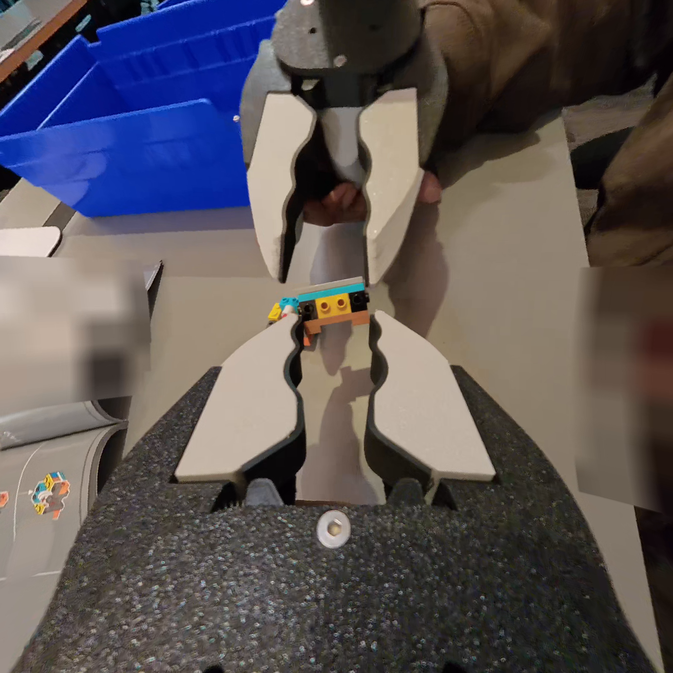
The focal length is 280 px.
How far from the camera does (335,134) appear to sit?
0.529 ft

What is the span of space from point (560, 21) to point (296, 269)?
0.27 m

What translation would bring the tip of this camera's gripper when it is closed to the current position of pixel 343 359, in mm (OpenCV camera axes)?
(6, 26, 64)

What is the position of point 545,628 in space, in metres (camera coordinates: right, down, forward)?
(0.029, 0.041, 0.039)

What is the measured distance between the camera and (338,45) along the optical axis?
0.444 ft

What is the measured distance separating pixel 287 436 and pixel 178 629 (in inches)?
1.43

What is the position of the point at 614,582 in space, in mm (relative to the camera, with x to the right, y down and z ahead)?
(130, 115, 131)

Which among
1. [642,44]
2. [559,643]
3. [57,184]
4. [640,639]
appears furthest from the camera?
[57,184]

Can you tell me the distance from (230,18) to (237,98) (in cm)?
7.6

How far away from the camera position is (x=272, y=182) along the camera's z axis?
13.4cm

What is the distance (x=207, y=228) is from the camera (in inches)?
12.03

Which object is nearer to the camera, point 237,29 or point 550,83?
point 550,83

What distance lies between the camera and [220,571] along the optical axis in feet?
0.15

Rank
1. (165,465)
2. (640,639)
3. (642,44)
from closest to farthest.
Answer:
(165,465)
(640,639)
(642,44)

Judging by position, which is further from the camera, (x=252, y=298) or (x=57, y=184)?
(x=57, y=184)

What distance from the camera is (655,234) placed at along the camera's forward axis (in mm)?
192

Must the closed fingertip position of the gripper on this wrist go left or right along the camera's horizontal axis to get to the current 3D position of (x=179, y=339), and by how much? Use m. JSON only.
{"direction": "left", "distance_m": 0.138}

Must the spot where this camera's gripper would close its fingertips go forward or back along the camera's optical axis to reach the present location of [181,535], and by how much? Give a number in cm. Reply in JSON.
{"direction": "back", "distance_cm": 9.5}

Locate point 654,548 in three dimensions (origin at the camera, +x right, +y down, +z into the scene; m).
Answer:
(0.214, 0.143, 0.190)

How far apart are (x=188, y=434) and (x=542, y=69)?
0.34 metres

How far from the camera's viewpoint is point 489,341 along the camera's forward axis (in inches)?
7.46

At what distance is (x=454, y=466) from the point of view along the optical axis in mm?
64

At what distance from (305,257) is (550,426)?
0.22 meters

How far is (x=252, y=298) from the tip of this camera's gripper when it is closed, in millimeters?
132

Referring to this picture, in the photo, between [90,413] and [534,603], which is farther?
[90,413]

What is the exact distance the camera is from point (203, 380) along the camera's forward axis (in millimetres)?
88

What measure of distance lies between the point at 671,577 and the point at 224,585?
12.09 inches
